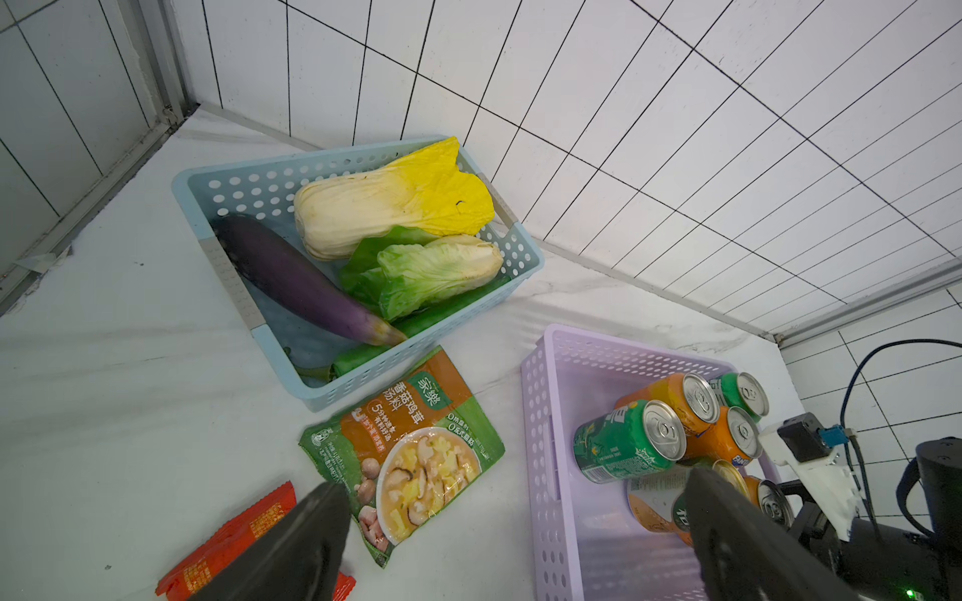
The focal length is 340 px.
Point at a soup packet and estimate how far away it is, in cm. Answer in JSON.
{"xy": [416, 441], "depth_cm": 32.3}
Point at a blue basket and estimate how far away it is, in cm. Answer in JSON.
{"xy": [252, 189], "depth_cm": 31.3}
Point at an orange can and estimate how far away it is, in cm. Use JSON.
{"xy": [683, 391], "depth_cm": 37.2}
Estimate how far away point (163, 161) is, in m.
0.348
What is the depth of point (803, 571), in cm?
6.0
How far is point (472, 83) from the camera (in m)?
0.397
